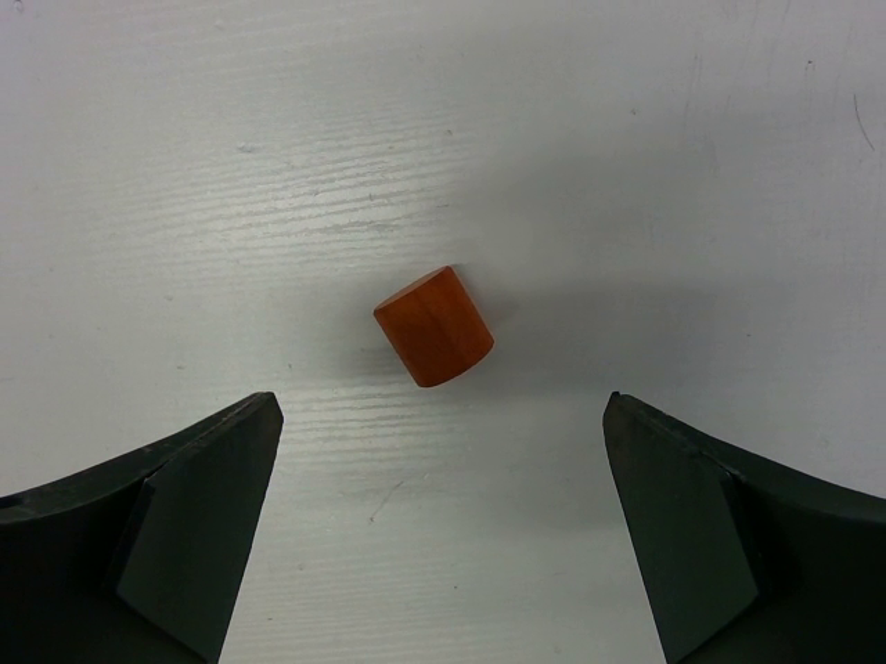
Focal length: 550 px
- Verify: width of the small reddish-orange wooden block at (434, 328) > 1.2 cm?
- Yes
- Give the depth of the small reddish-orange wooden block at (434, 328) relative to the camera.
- 6.5 in
